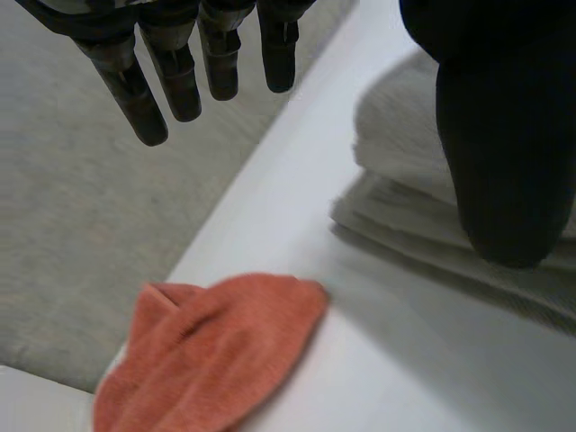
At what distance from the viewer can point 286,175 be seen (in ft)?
1.494

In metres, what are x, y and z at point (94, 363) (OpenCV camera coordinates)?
(-0.359, 0.266, 0.646)

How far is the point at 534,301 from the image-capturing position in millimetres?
152

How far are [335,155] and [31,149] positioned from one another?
49.1 cm

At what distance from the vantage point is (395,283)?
0.215 metres

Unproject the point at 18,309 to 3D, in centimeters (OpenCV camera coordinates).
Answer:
(-45.2, 15.1, 58.5)

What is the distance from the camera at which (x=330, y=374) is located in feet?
0.696

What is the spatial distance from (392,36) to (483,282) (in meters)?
0.367

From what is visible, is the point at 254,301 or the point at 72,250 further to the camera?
the point at 72,250

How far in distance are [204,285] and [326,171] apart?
0.229 meters

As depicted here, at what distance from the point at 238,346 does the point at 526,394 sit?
0.169 metres

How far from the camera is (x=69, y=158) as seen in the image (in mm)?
573

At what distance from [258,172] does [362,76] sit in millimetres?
216

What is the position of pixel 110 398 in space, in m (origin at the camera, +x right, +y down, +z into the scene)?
(-0.160, 0.161, 0.314)

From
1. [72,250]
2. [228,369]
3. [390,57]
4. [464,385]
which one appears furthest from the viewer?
[72,250]

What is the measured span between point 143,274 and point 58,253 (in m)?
0.141

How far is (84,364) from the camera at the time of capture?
64.1 centimetres

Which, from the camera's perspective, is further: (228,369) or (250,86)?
(250,86)

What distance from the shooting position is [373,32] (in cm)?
50.0

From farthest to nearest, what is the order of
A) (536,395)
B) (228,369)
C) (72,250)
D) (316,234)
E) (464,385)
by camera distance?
(72,250) → (316,234) → (228,369) → (464,385) → (536,395)

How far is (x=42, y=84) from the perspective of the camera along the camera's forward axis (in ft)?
1.779

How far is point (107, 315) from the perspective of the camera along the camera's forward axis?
2.100ft

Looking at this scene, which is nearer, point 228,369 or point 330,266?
point 228,369
